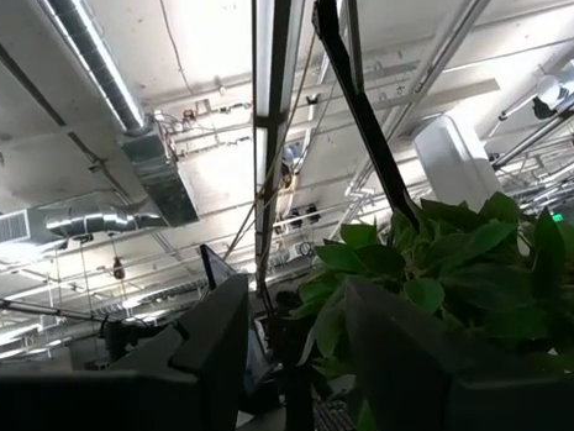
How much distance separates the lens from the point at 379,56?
3081mm

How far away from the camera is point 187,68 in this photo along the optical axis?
2.480 metres

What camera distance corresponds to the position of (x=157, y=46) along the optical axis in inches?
89.29

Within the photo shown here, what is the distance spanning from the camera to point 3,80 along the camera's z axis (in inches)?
83.42

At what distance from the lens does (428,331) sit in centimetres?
7.3

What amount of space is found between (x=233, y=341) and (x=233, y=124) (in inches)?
124.34

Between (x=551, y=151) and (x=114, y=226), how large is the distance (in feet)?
16.564

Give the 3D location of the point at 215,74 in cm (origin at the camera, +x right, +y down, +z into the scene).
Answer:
(-47.2, -92.1, 259.9)

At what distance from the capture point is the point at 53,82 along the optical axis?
2239 mm

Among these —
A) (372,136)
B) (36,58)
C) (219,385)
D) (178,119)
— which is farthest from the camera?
(178,119)

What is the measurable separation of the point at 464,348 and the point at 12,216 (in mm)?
3741

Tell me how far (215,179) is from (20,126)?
5.476 feet

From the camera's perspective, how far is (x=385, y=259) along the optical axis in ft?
0.696

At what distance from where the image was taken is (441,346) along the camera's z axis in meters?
0.067

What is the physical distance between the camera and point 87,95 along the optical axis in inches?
94.74

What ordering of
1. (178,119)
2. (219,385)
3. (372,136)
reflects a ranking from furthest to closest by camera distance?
(178,119) → (372,136) → (219,385)

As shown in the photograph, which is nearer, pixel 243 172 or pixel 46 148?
pixel 46 148

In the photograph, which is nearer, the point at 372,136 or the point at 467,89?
the point at 372,136

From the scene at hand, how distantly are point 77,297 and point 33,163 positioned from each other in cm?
255.4

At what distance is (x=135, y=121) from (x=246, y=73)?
0.821m

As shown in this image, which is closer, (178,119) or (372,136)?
(372,136)

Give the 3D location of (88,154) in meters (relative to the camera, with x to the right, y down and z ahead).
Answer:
(-1.473, -0.448, 2.865)

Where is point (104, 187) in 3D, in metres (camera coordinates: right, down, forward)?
(-1.550, -0.241, 3.288)
